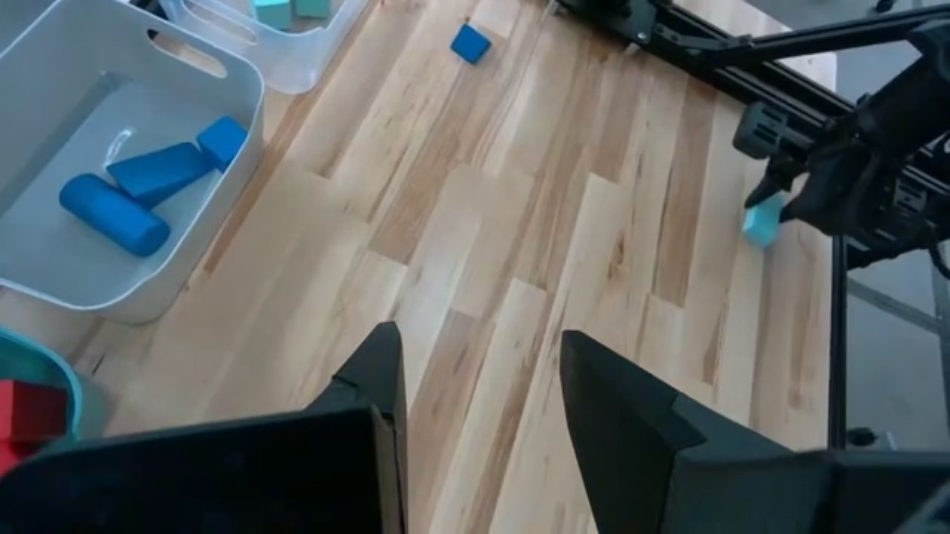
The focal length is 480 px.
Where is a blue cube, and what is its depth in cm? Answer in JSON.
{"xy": [223, 138], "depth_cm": 35.8}
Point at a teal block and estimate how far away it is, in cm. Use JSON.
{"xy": [760, 224], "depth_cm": 50.9}
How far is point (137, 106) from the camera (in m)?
0.377
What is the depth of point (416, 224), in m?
0.418
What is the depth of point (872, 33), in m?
0.480
